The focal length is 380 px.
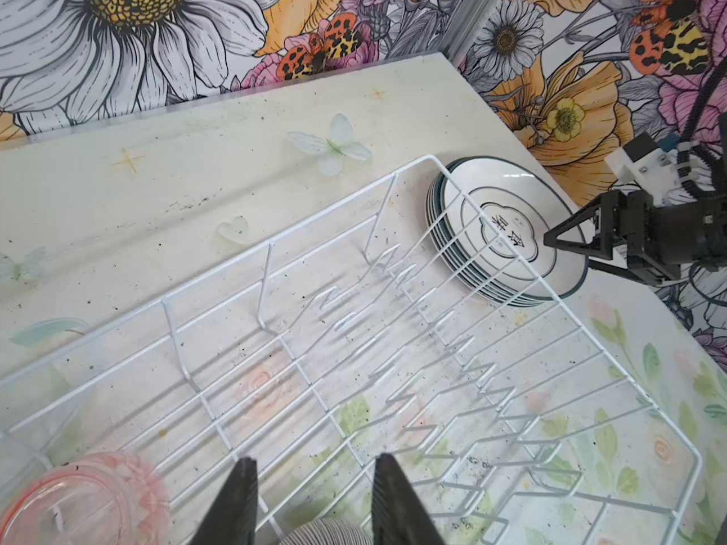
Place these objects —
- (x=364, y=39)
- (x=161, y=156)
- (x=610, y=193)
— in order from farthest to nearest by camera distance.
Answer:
1. (x=364, y=39)
2. (x=610, y=193)
3. (x=161, y=156)

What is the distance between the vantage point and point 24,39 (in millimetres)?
301

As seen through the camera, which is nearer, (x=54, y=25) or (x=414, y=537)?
(x=414, y=537)

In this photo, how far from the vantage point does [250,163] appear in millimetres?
441

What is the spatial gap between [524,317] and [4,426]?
0.527m

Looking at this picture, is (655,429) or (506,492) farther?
(655,429)

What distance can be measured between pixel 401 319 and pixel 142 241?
282 mm

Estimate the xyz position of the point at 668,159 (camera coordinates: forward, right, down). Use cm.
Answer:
(43.7, 31.3, -11.1)

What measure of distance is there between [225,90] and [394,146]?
24.7 cm

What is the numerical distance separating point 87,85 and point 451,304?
466 millimetres

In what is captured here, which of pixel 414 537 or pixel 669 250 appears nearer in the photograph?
pixel 414 537

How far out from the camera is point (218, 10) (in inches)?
15.77

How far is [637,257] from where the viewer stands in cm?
43.2

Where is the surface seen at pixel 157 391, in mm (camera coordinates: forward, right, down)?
(304, -176, 94)

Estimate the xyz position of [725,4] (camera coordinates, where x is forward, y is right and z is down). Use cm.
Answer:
(50.9, 42.9, -30.2)

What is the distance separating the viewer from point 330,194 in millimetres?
469

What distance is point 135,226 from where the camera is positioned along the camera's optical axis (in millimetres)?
355

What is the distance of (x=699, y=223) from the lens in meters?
0.390

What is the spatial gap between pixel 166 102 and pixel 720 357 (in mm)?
878

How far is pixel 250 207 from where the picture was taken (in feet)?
1.367

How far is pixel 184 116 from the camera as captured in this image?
43.4 centimetres

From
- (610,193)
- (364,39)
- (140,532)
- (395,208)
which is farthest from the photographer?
(364,39)

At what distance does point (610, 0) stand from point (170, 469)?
0.768m
